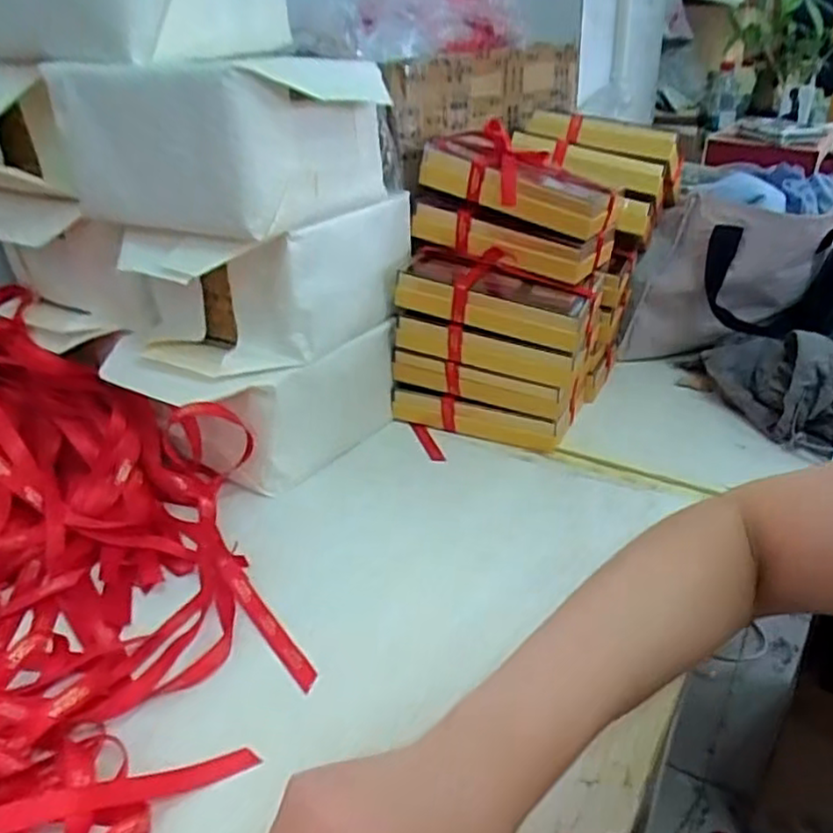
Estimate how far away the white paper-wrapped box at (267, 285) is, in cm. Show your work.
Edges: (102, 376), (409, 254)
Real size ≈ 28.6 cm
Size in the image = √((409 - 102)² + (376 - 254)²) = 330 px
Focal length ≈ 680 px
Distance from the camera = focal length · real size / size in the image = 680 · 28.6 / 330 = 58.9 cm
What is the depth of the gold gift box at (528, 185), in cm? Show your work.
Edges: (424, 145), (612, 212)
Real size ≈ 18.8 cm
Size in the image = √((612 - 424)² + (212 - 145)²) = 200 px
Distance from the camera = focal length · real size / size in the image = 680 · 18.8 / 200 = 63.9 cm
